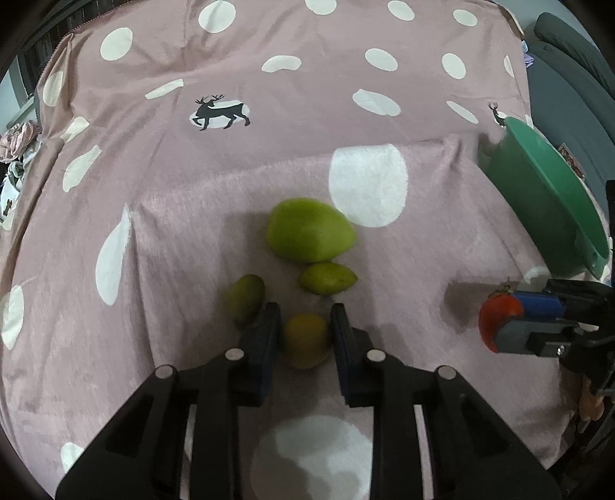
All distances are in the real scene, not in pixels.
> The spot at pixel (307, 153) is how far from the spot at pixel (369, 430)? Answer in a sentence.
The estimated distance from the spot at pixel (307, 153) to the spot at pixel (369, 430) is 0.201 m.
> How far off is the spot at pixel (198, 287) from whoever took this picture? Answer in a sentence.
Relative to the camera, the spot at pixel (198, 287) sits at a depth of 0.119 m.
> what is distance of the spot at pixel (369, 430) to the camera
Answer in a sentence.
From the lens, the spot at pixel (369, 430) is about 0.097 m away.
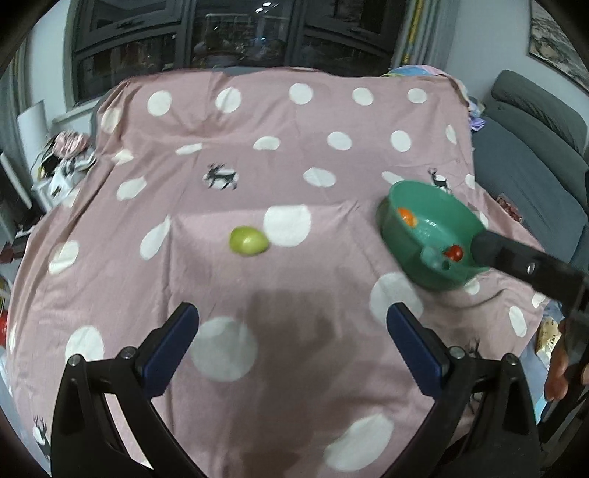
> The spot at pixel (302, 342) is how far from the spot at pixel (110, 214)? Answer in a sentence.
The estimated distance from the spot at pixel (302, 342) to the spot at pixel (110, 214) is 0.367 m.
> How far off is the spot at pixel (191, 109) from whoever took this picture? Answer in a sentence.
Relative to the camera, the spot at pixel (191, 109) sits at a depth of 0.463 m.
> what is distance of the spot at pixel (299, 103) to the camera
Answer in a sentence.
From the lens, the spot at pixel (299, 103) is about 0.544 m away.
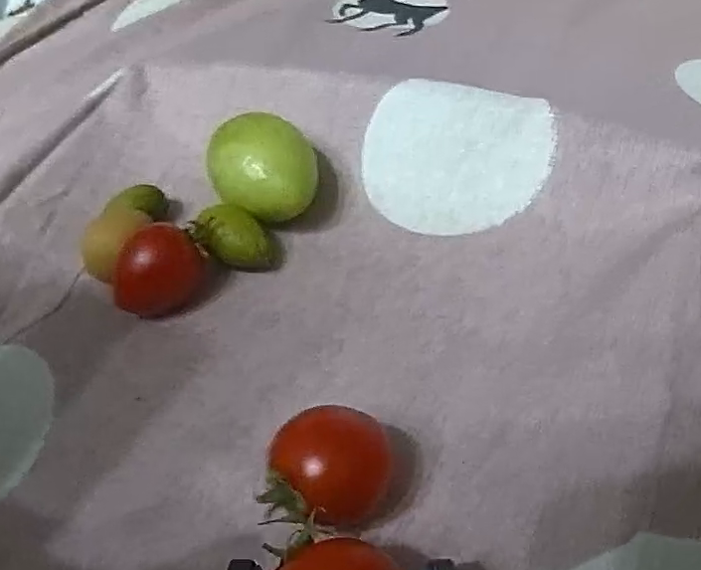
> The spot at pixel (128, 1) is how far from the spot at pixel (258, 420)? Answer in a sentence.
The estimated distance from the spot at pixel (128, 1) to the spot at pixel (258, 420) is 0.420 m.
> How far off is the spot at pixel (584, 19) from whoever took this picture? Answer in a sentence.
Relative to the camera, the spot at pixel (584, 19) sits at a depth of 0.326 m.
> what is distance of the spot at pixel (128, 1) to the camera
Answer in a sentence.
From the lens, the spot at pixel (128, 1) is about 0.440 m away.
